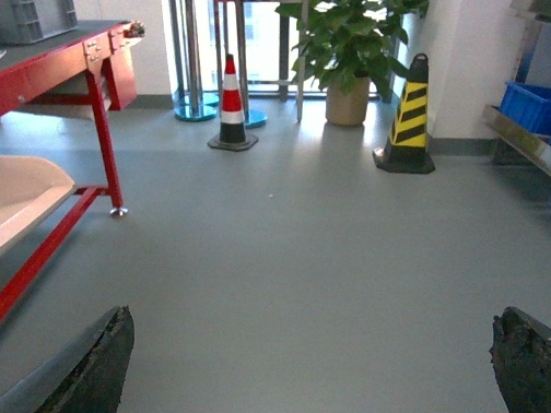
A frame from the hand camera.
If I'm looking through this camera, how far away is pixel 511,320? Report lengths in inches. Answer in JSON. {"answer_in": 3.6}
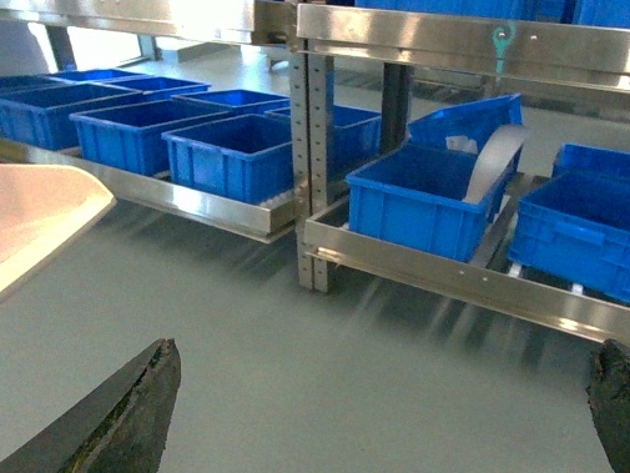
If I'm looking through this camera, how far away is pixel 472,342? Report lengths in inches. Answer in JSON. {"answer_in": 59.0}
